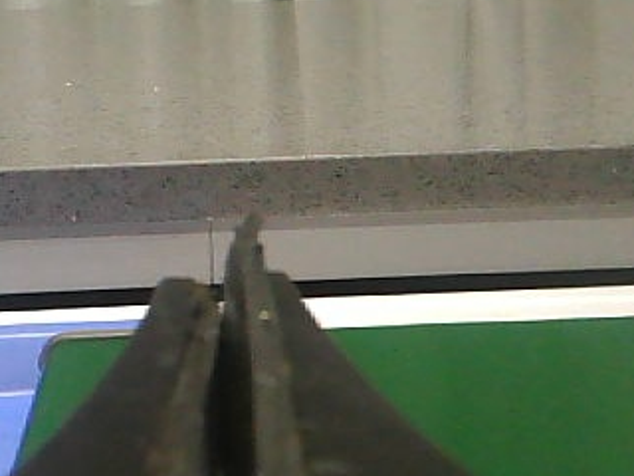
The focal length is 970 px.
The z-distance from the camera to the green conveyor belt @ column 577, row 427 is 39 cm.
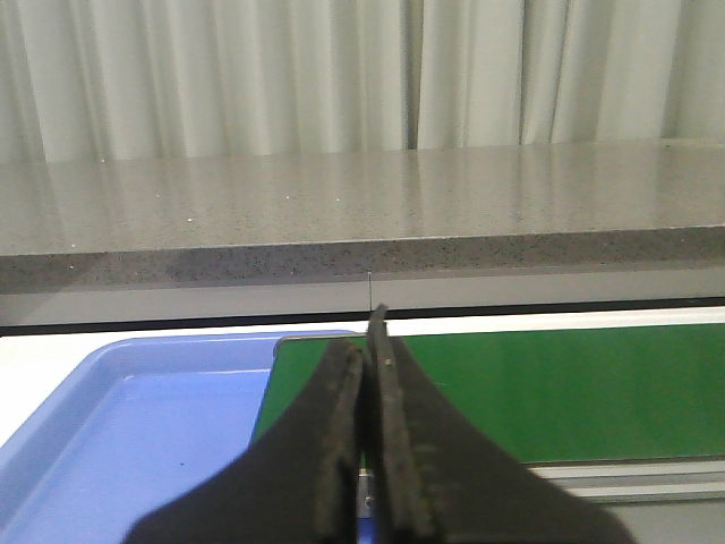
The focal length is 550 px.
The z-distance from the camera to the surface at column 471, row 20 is 110 cm.
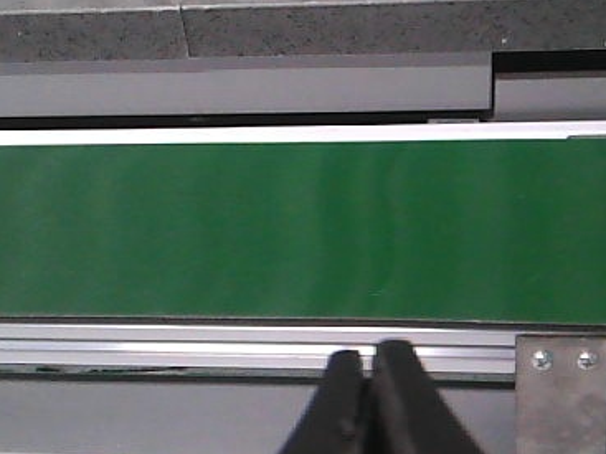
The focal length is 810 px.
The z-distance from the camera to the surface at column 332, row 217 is 36 cm.
